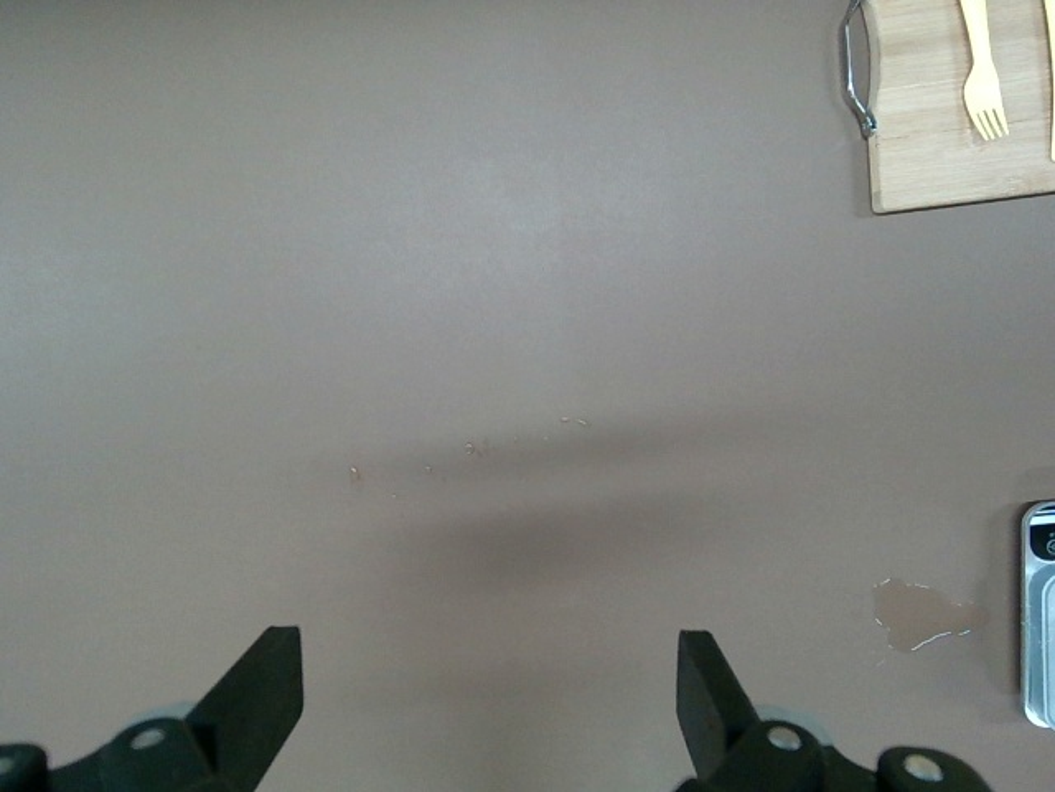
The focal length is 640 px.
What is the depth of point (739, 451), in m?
0.544
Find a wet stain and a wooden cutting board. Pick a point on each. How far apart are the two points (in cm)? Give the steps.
Wet stain: at (917, 614), depth ≈ 56.1 cm
Wooden cutting board: at (928, 157), depth ≈ 50.2 cm
Gap in the image plane ≈ 38.3 cm
Depth gap = 56.1 - 50.2 = 5.9 cm
Distance = sqrt(gap in the image plane^2 + depth gap^2) = sqrt(38.3^2 + 5.9^2) = 38.8 cm
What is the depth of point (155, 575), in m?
0.571
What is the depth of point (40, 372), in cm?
54.7
